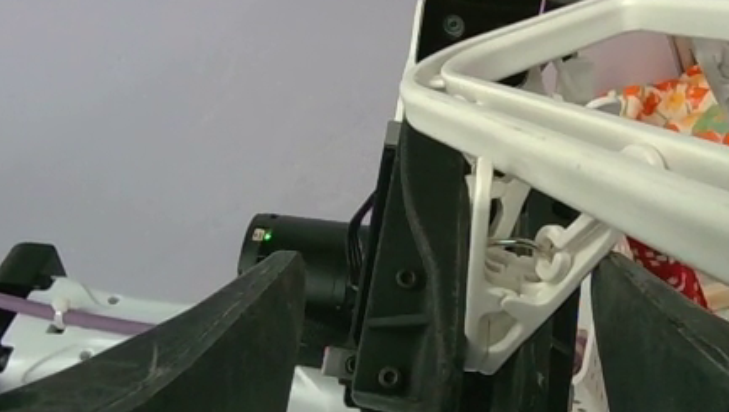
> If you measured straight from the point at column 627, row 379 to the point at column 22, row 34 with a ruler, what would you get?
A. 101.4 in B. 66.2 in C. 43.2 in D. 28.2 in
D
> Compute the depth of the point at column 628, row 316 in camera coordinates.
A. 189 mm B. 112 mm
B
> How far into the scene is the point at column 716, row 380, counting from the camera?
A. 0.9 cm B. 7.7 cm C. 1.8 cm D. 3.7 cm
B
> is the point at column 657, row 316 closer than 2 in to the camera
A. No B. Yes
A
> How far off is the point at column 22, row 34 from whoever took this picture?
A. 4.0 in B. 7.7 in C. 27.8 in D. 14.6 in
C
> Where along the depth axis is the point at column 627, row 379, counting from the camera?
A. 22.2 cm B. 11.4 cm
B
